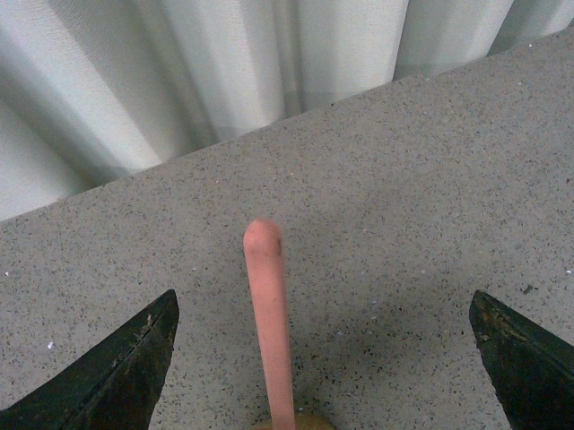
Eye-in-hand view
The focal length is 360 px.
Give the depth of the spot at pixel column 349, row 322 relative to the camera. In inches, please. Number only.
10.5
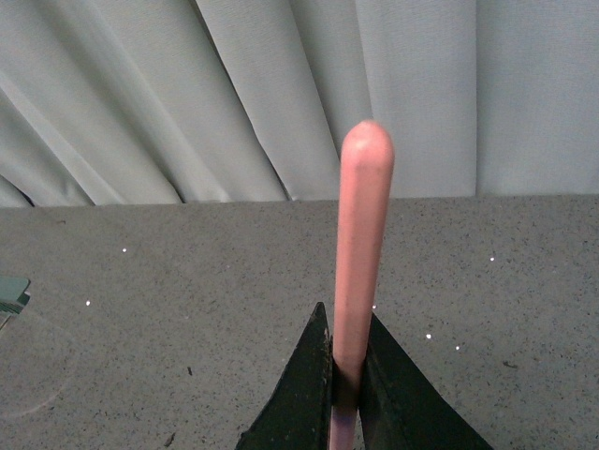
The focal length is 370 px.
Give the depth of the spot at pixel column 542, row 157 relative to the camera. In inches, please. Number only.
14.2
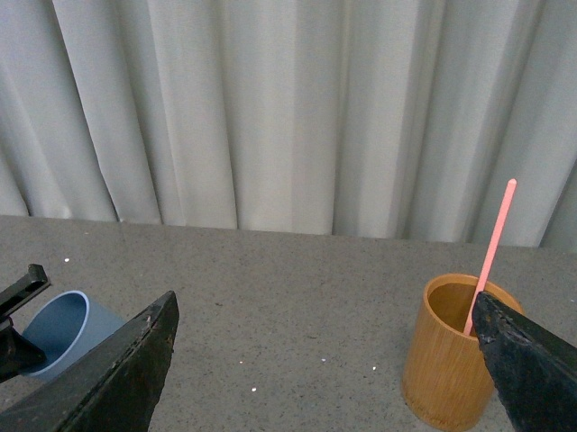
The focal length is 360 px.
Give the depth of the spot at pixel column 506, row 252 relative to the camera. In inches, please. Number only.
23.2
